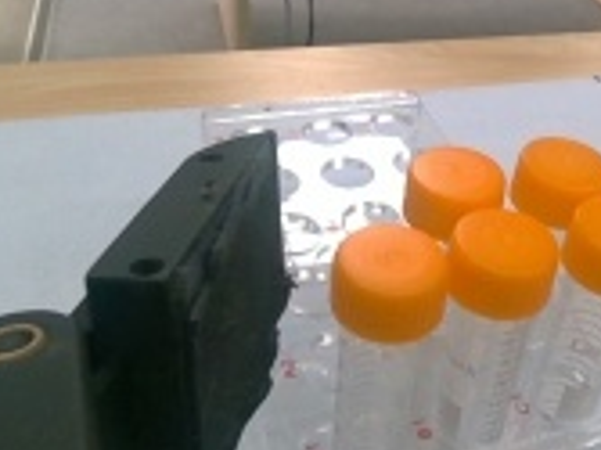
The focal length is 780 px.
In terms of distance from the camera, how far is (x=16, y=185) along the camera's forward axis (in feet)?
1.179

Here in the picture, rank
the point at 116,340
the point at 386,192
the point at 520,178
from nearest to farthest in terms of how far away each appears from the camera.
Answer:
the point at 116,340 < the point at 520,178 < the point at 386,192

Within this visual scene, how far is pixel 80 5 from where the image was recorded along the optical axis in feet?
7.042

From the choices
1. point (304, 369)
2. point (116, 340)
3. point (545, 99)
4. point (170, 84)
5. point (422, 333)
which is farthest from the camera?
point (170, 84)

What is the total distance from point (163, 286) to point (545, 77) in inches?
18.03

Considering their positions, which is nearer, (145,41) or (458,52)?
(458,52)

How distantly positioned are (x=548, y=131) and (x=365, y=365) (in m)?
0.290

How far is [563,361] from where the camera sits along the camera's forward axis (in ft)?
0.539

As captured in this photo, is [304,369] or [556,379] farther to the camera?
[304,369]

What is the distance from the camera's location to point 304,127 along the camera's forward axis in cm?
26.7

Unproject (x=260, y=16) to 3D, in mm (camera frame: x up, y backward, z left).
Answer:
(475, -1789, 84)

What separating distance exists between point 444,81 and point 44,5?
1883 mm

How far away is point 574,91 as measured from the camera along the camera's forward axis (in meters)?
0.434

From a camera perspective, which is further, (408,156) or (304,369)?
(408,156)

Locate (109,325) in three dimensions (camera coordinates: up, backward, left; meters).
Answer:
(-0.009, -0.076, 0.017)

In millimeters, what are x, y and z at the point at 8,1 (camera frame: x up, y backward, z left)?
(586, -2154, 747)

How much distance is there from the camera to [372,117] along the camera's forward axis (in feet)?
0.893

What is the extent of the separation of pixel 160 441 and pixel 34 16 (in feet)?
7.132

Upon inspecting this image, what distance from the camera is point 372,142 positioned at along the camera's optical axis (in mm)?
262

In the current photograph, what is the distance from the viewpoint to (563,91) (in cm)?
43.4

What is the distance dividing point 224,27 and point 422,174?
191.8 cm

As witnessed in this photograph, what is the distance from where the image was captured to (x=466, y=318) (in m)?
0.146

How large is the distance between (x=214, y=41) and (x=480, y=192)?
6.284ft
